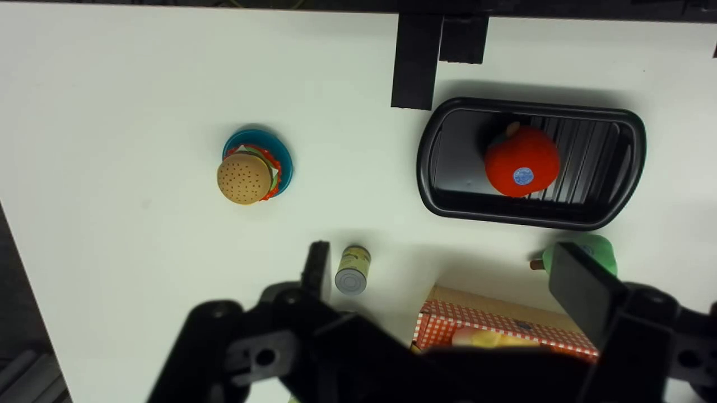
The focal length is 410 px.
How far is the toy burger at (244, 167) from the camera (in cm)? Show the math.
Real size: about 9.6 cm
Edges: (217, 174), (290, 156)
Size in the image = sqrt((290 - 217)^2 + (174 - 156)^2) = 75 px
Depth = focal length * real size / size in the image = 410 * 9.6 / 75 = 52.5 cm
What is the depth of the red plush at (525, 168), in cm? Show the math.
Real size: about 6.9 cm
Edges: (506, 139), (540, 190)
Size in the image = sqrt((540 - 506)^2 + (190 - 139)^2) = 61 px
Depth = focal length * real size / size in the image = 410 * 6.9 / 61 = 46.4 cm
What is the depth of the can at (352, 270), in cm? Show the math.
Real size: about 7.3 cm
Edges: (348, 294), (357, 245)
Size in the image = sqrt((357 - 348)^2 + (294 - 245)^2) = 50 px
Depth = focal length * real size / size in the image = 410 * 7.3 / 50 = 59.9 cm
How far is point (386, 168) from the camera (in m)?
0.55
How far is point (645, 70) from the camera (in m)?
0.46
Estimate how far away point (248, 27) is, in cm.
49.4
